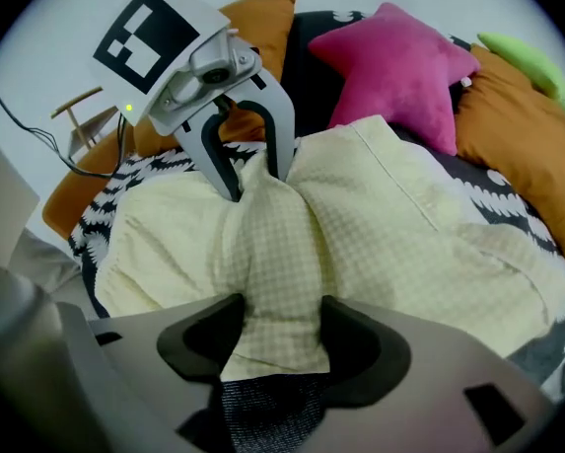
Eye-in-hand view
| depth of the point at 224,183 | 14 centimetres |
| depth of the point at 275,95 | 10 centimetres |
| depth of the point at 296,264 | 10 centimetres |
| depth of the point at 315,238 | 11 centimetres |
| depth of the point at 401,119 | 18 centimetres |
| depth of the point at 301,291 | 9 centimetres |
